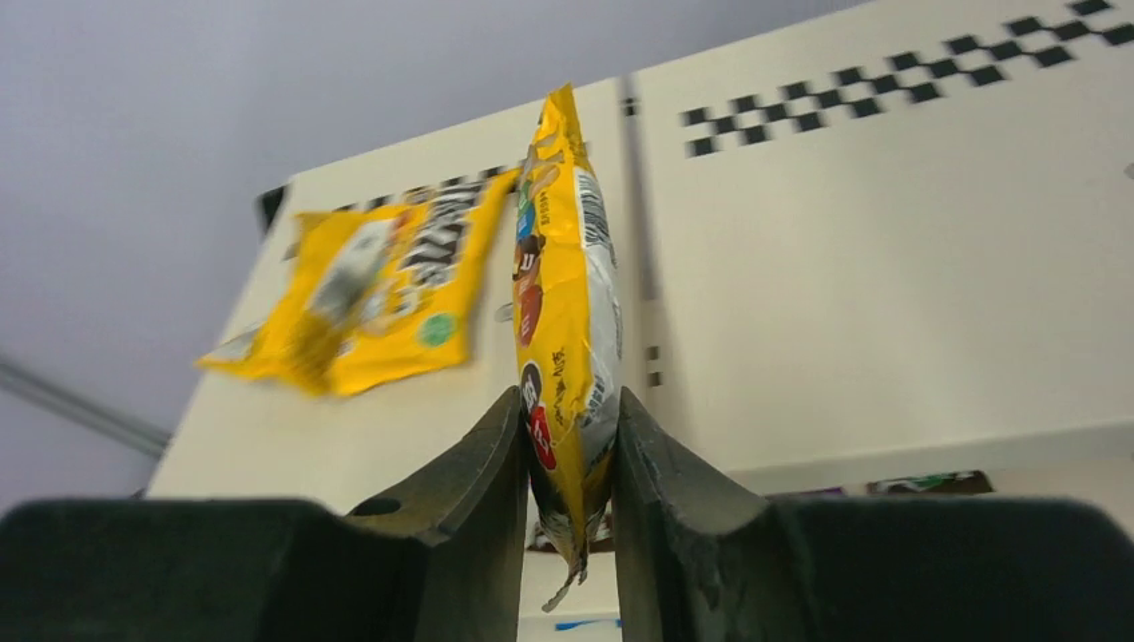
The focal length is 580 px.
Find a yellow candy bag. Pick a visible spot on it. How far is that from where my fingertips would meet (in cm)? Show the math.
Where the fingertips would meet: at (569, 399), depth ~ 14.9 cm
Yellow candy bag: at (564, 301), depth ~ 12.2 cm
Forward = object depth - fingertip depth = 12.2 - 14.9 = -2.7 cm
Right of the fingertips ~ -0.1 cm
Down from the fingertips ~ -2.4 cm
Total distance = sqrt(forward**2 + right**2 + down**2) = sqrt((-2.7)**2 + (-0.1)**2 + (-2.4)**2) = 3.6 cm
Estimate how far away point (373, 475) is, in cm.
22.6
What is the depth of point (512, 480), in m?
0.106
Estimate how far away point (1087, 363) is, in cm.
16.5
